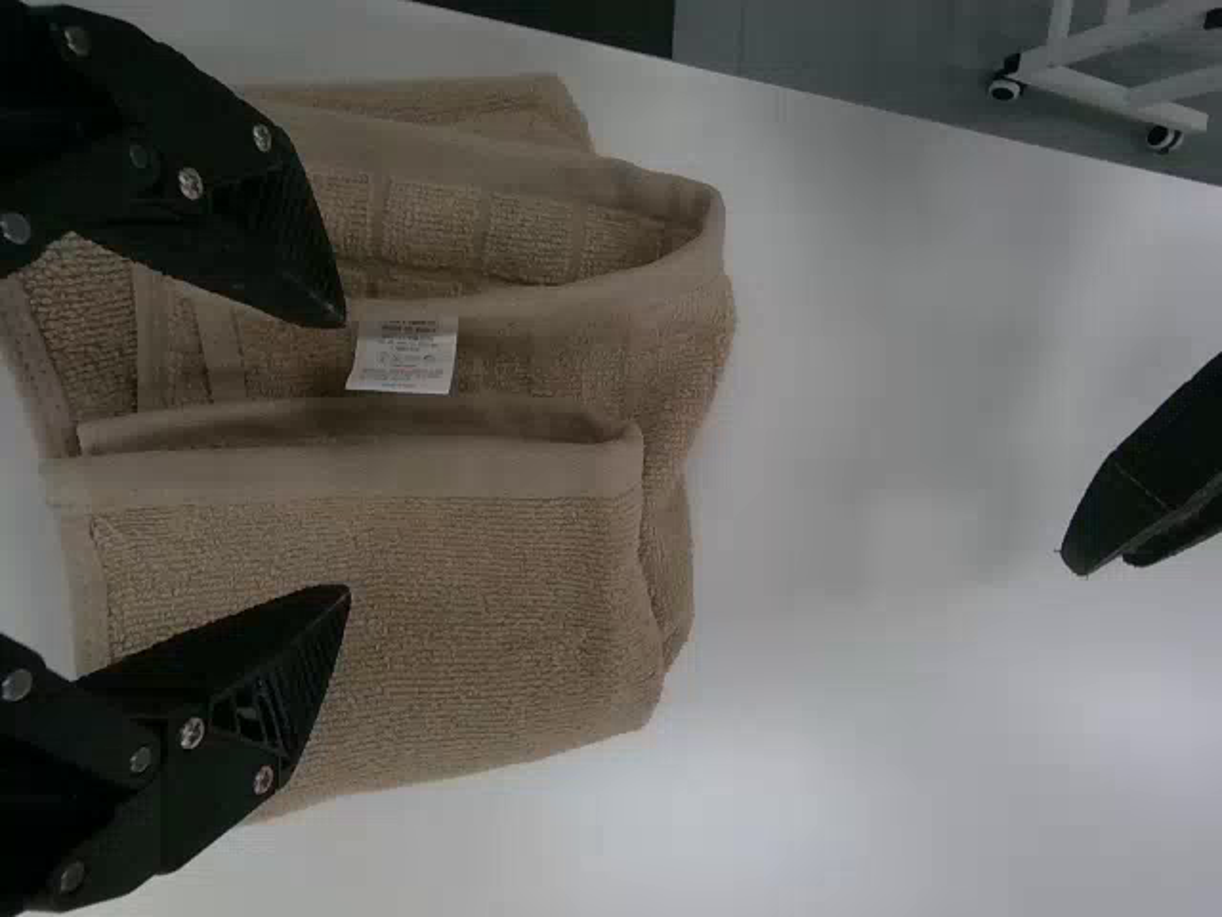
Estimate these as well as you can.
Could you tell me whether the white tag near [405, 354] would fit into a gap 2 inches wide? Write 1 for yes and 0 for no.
1
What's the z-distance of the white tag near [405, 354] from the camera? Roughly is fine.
Approximately 0.22 meters.
